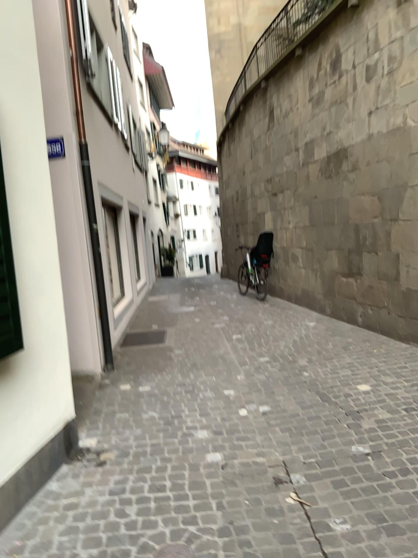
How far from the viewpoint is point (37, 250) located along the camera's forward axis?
297cm

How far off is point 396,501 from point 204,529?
40.2 inches

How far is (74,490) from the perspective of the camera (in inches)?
108

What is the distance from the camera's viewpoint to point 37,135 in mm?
2975

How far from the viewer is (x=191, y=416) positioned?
3766 mm

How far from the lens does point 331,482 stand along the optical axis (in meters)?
2.71

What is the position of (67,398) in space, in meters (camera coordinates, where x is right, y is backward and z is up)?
(-1.00, -3.27, -0.85)

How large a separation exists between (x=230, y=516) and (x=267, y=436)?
97cm

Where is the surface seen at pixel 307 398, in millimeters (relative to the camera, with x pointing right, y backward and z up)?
(825, -3969, -1030)

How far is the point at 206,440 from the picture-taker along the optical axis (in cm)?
333

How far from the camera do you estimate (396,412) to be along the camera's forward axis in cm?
352

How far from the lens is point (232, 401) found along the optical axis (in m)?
4.06

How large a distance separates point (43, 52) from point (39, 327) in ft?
6.15

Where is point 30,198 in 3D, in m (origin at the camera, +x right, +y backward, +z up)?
(-1.11, -2.90, 0.49)

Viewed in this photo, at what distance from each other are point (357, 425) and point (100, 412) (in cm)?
207

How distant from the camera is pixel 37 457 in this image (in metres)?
2.82

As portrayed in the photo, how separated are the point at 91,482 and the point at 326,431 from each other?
1.64m
